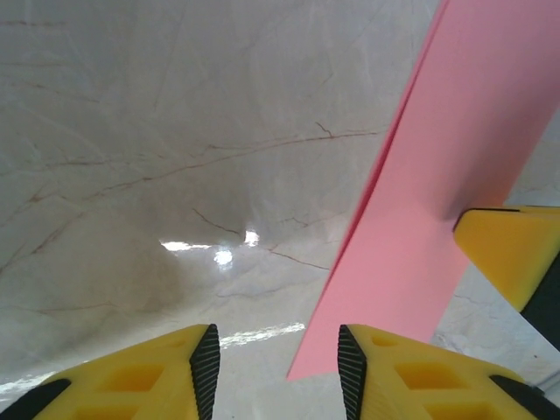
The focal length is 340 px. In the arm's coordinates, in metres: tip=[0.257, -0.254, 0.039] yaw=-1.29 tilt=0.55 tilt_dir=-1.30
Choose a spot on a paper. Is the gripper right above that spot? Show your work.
Paper: at (438, 174)
Going straight down, the gripper lands at: (239, 293)
Error right in the image ~ 0.088 m
Error up in the image ~ 0.025 m
Image right, in the arm's axes = (cos(yaw), sin(yaw)) = (cos(-1.29), sin(-1.29)) = (0.277, -0.961)
Image up, in the arm's axes = (-sin(yaw), cos(yaw)) = (0.961, 0.277)
Move = error right * image right + error up * image up = 0.088 * (0.277, -0.961) + 0.025 * (0.961, 0.277) = (0.048, -0.078) m
Goal = tip + move = (0.257, -0.254) + (0.048, -0.078) = (0.305, -0.332) m
Length of the move = sqrt(0.048**2 + (-0.078)**2) = 0.092 m
Lined up (within 0.02 m)? 0.092 >= 0.02, so no
